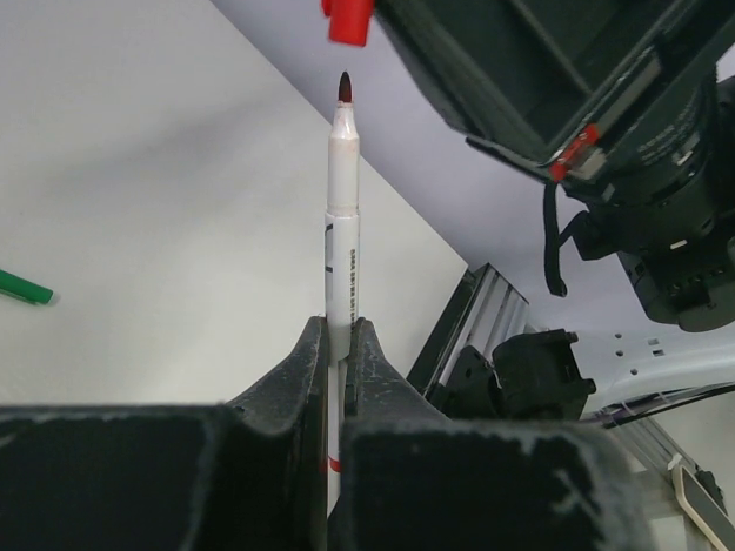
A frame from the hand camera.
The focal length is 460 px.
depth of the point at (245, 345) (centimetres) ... 39.7
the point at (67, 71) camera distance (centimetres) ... 44.1
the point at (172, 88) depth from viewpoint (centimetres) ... 51.7
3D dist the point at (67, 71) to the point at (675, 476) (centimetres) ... 94.4
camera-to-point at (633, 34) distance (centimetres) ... 13.2
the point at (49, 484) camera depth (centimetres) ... 3.1
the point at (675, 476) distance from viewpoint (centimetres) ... 69.2
